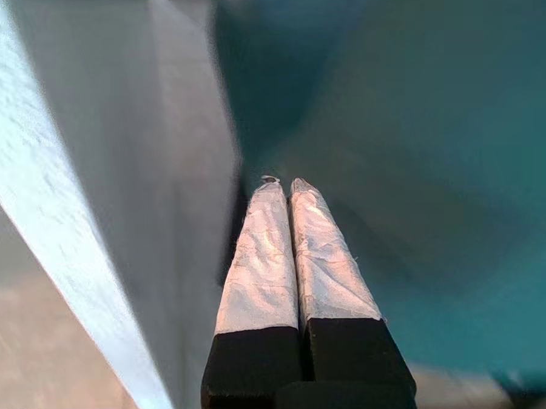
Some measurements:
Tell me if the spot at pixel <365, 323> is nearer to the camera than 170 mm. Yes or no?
Yes
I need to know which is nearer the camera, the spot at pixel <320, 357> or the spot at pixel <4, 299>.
From the camera's viewpoint, the closer of the spot at pixel <320, 357> and the spot at pixel <4, 299> is the spot at pixel <320, 357>.
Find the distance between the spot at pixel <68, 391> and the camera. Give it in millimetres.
The distance from the camera to the spot at pixel <68, 391> comes out to 692 mm.
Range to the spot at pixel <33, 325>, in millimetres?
The spot at pixel <33, 325> appears at a camera distance of 763 mm.
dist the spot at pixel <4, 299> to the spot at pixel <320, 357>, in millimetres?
The spot at pixel <4, 299> and the spot at pixel <320, 357> sit about 931 mm from each other.
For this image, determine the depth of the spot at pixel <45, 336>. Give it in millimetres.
Looking through the camera, the spot at pixel <45, 336> is about 751 mm away.
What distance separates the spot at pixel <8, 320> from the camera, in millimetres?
Seen from the camera, the spot at pixel <8, 320> lies at a depth of 763 mm.
